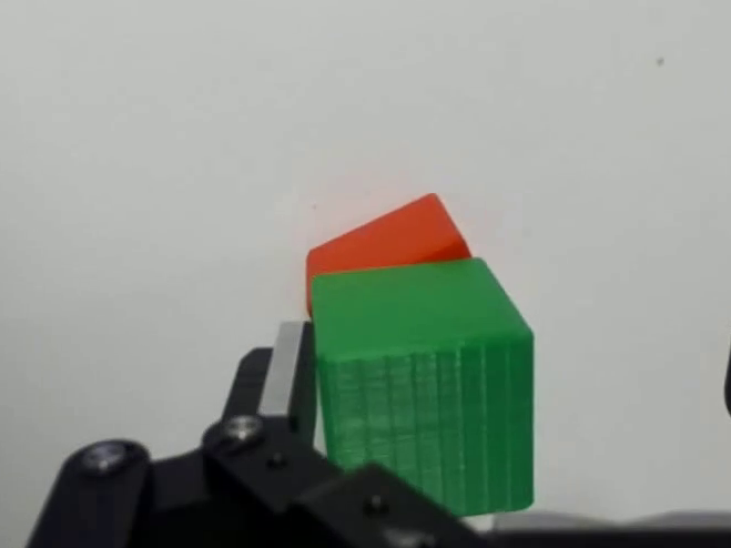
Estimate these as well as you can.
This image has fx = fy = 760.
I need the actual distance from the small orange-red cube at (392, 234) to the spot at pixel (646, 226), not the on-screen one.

9.6cm or so.

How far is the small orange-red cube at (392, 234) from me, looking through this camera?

23.9cm, roughly.

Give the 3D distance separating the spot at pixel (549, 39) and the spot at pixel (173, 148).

approx 12.7cm

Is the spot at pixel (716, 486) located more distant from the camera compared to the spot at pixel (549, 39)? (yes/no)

Yes.

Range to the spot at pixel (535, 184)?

About 26.0cm.

